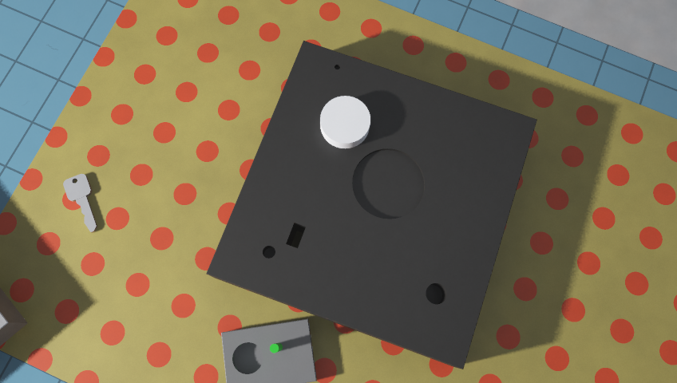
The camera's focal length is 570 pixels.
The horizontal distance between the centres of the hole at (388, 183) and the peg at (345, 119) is 5.5 centimeters.
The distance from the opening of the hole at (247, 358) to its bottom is 0.7 centimeters.
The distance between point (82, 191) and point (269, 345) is 18.9 centimeters.
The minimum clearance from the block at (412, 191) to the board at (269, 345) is 0.4 centimeters.
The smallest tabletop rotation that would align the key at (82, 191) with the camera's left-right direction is 66 degrees.
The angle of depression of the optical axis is 76 degrees.
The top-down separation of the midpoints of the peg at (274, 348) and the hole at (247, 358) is 2.3 centimeters.
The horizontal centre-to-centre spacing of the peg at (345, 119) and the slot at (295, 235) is 9.1 centimeters.
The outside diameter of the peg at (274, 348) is 0.6 centimeters.
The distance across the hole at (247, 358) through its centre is 2.2 centimeters.
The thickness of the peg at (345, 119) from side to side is 3.7 centimeters.
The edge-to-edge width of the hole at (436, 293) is 1.5 centimeters.
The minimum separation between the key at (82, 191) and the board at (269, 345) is 12.7 centimeters.
